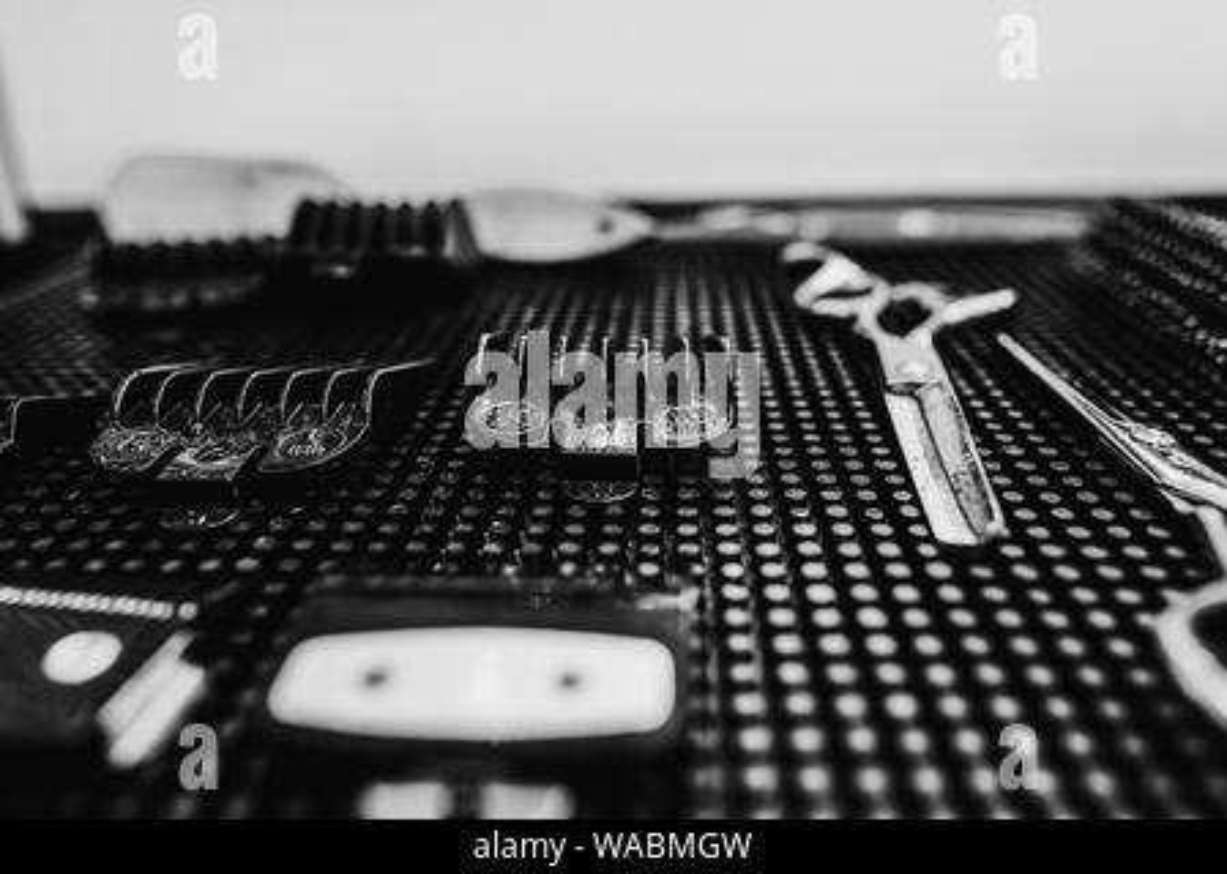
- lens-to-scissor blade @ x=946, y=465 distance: 9 inches
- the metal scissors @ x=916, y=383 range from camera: 10 inches
